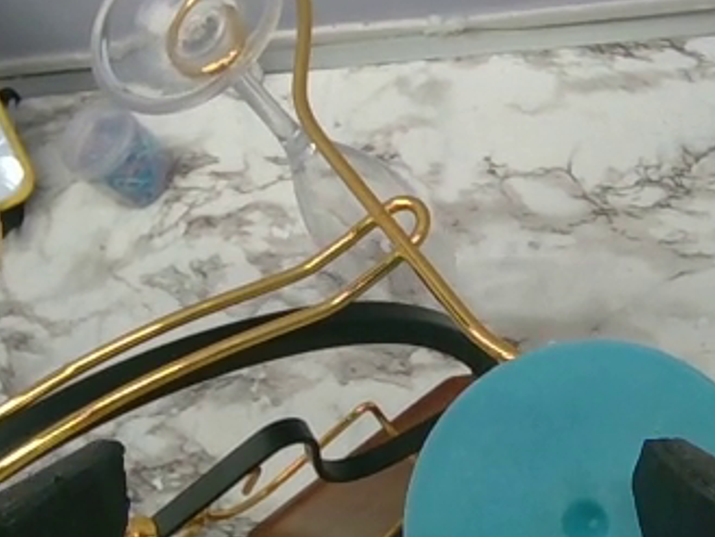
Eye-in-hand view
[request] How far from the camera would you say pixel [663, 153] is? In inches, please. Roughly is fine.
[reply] roughly 19 inches
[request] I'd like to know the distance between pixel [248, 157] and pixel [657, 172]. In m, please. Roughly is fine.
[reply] roughly 0.29 metres
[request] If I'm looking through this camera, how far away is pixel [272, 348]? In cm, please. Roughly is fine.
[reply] roughly 23 centimetres
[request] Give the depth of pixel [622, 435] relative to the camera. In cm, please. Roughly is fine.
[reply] roughly 17 centimetres
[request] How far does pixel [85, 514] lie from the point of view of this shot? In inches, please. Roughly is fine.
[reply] roughly 5 inches
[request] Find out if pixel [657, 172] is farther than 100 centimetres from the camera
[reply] no
